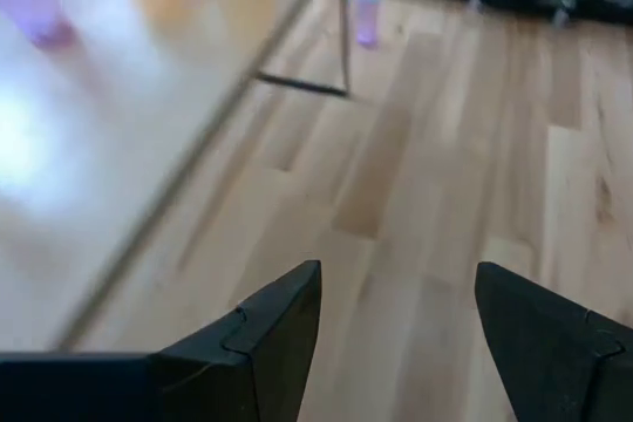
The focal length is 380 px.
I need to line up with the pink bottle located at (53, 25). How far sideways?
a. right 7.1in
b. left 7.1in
b
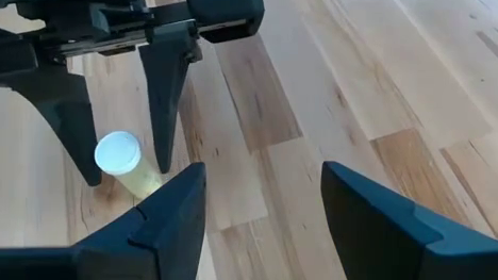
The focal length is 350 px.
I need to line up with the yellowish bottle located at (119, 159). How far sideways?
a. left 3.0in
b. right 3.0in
a
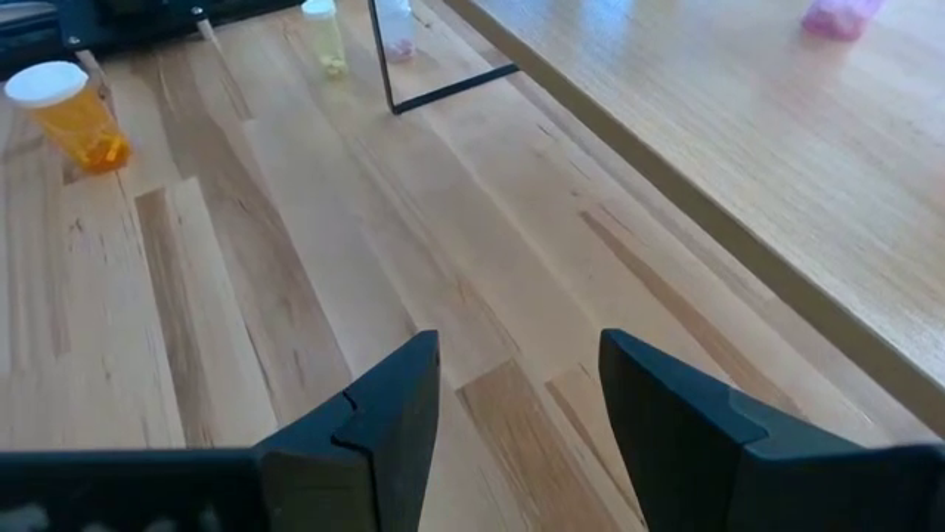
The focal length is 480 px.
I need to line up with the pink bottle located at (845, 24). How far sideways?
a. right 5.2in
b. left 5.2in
a
